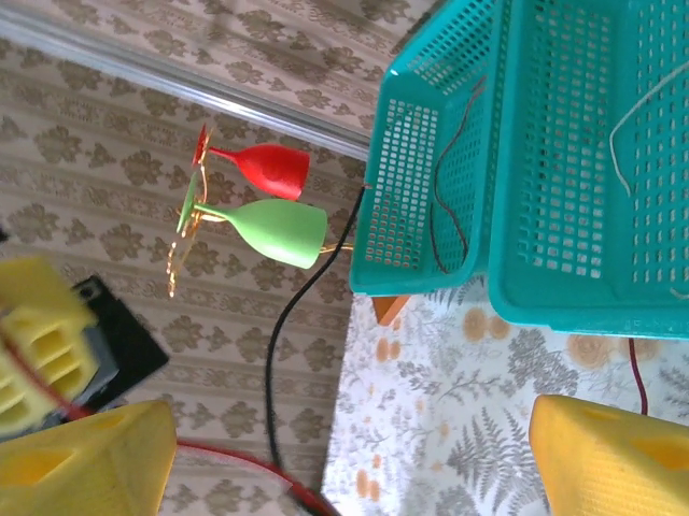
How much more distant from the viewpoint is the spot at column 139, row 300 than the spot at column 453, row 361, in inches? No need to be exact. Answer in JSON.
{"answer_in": 9}
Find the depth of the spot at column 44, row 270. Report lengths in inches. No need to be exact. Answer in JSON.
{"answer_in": 6}
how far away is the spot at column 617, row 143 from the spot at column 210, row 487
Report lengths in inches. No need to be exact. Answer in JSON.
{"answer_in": 32}
